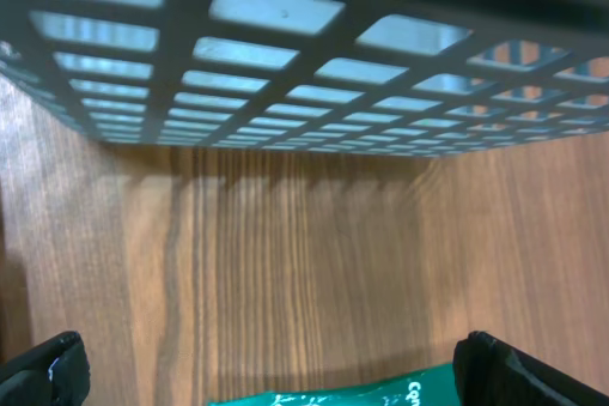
Question: Give the end-effector-frame move to the green packet, all three parts.
Answer: Right 4.7 inches, then down 9.0 inches, then forward 6.5 inches.

